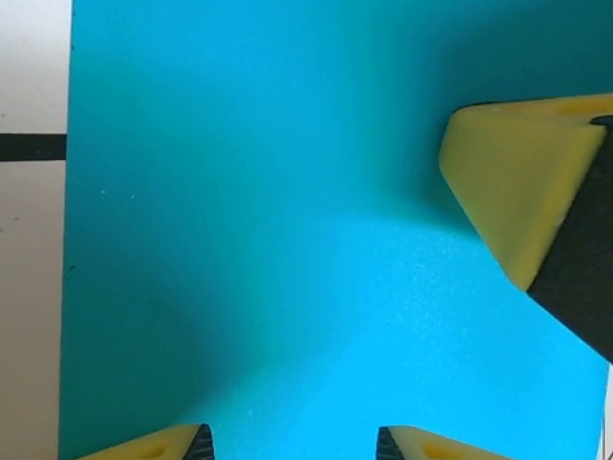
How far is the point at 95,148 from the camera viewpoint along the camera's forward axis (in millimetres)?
82

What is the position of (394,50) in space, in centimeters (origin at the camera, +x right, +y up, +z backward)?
(2.1, 4.2, -12.7)

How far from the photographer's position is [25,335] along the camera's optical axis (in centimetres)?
7.4

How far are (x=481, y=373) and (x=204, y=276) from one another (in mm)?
109

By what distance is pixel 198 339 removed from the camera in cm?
9.6

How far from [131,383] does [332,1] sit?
0.287 ft

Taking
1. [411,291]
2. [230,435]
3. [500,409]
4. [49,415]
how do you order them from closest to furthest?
[49,415] → [230,435] → [411,291] → [500,409]

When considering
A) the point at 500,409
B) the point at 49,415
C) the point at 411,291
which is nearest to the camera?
the point at 49,415

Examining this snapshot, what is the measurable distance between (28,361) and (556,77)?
0.153 meters

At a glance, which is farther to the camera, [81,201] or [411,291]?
[411,291]

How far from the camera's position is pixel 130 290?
0.087m

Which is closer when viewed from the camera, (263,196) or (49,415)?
(49,415)

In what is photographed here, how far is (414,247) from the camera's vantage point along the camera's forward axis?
0.450 ft

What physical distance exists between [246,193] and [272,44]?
0.030 metres

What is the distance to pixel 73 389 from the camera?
0.080 meters

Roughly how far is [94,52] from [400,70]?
74mm

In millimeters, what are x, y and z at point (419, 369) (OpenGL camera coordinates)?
(31, -39, -144)

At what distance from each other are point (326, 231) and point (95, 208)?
0.169ft

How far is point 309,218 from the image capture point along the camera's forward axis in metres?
0.113

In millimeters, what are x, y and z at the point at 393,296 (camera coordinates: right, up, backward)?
(22, -17, -133)

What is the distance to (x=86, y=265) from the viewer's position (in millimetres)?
82

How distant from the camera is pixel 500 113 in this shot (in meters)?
0.114
